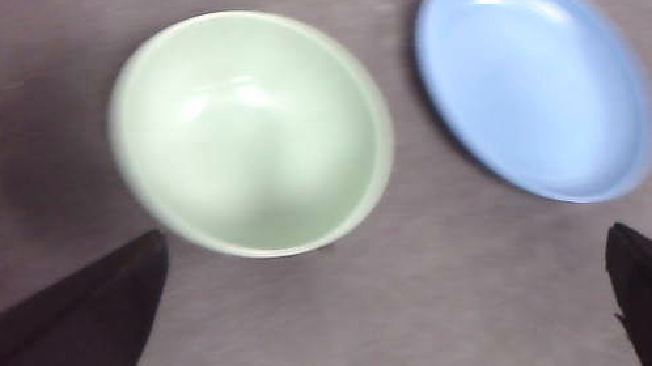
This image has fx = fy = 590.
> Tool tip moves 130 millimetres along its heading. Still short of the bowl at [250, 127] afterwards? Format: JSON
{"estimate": true}
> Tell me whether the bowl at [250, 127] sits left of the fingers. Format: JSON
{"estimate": true}
